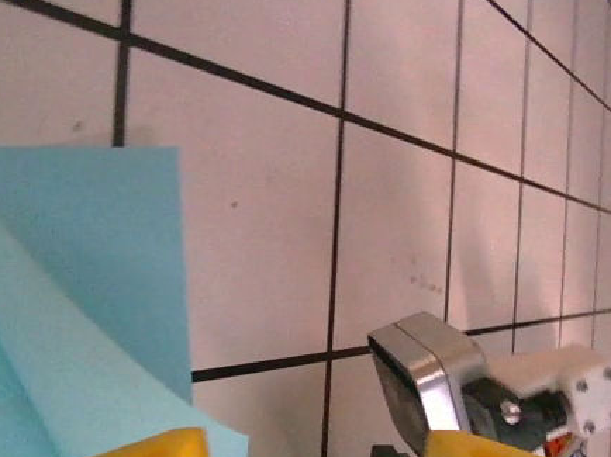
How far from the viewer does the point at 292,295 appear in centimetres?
21.1

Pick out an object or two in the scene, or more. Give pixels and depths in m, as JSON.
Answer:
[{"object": "paper plane", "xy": [14, 321], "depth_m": 0.136}]

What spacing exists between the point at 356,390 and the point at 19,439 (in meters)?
0.144

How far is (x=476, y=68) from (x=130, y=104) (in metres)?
0.232

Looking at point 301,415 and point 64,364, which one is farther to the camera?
point 301,415

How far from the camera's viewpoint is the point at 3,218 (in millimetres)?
135

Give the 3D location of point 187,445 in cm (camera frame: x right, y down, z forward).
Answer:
(-1.7, 3.2, 8.1)

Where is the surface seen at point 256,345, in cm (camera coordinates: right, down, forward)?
(-1.7, 4.2, 19.8)

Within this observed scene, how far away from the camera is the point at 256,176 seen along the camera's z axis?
0.198 metres

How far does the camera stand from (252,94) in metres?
0.196

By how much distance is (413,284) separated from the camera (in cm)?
27.7

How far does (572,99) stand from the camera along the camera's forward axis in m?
0.463

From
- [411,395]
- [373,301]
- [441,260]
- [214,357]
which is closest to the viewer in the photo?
[411,395]

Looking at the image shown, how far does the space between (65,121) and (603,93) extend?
0.530 m

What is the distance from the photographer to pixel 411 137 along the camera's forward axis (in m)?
0.275

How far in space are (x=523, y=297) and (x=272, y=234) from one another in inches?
9.95

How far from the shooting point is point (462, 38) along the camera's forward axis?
0.314m

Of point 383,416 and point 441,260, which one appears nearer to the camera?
point 383,416
